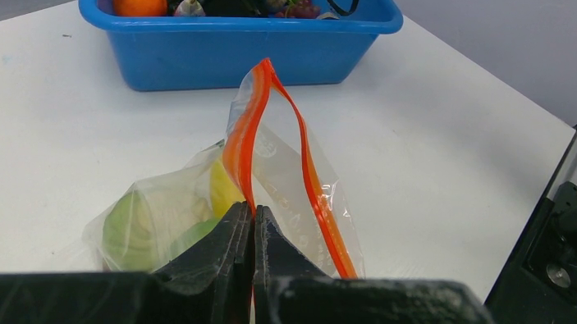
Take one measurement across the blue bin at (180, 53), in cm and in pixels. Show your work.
Actual span ≈ 32.4 cm
Opposite edges: (105, 30), (375, 39)
Span in pixels = √((375 - 105)² + (39 - 30)²) = 270 px
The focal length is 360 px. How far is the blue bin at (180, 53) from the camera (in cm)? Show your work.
Depth = focal length × actual span / span in pixels = 360 × 32.4 / 270 = 43.2 cm
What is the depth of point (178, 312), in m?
0.045
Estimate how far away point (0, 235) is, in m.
0.337
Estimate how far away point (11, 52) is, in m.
0.461
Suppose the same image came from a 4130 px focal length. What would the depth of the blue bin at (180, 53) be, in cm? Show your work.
Depth = focal length × actual span / span in pixels = 4130 × 32.4 / 270 = 495.6 cm
